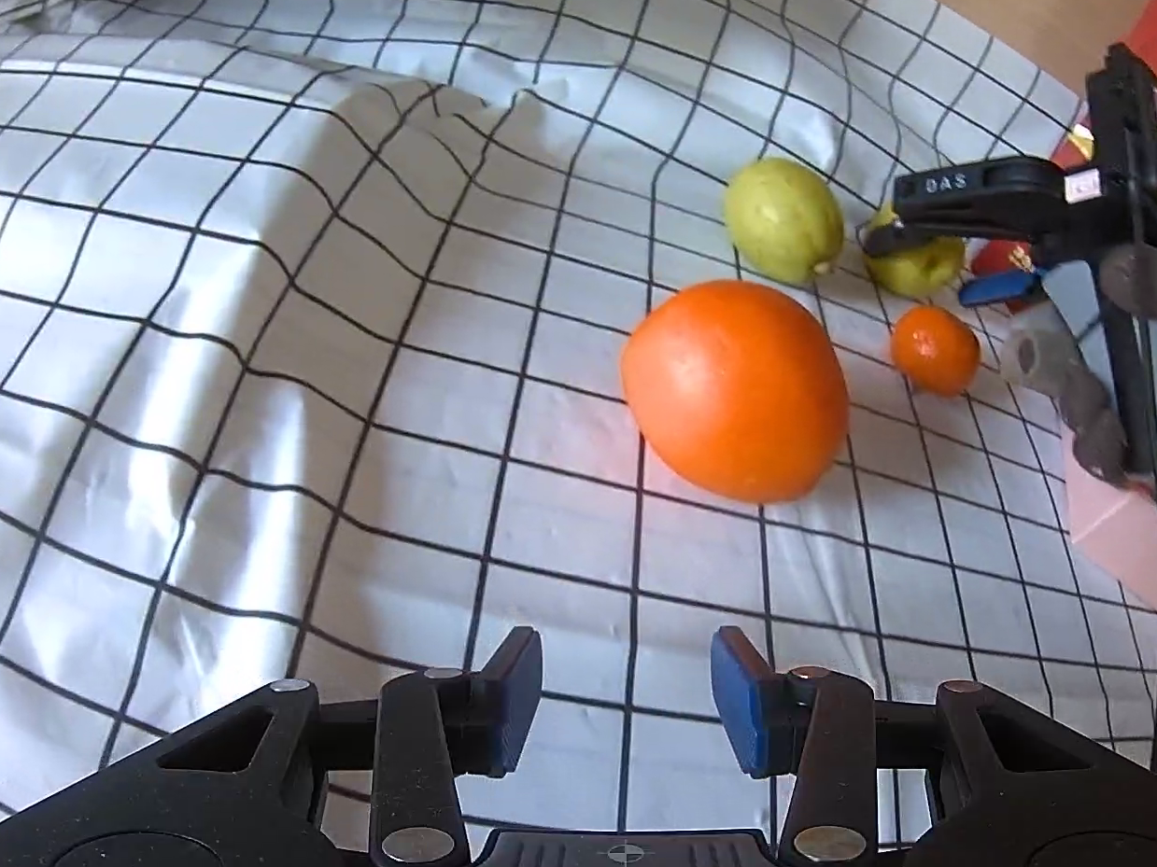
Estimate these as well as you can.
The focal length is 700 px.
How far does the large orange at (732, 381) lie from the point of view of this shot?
about 204 mm
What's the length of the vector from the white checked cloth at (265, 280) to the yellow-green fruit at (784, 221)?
about 229 mm
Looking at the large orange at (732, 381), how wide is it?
about 75 mm
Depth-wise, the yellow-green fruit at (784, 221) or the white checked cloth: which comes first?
the white checked cloth
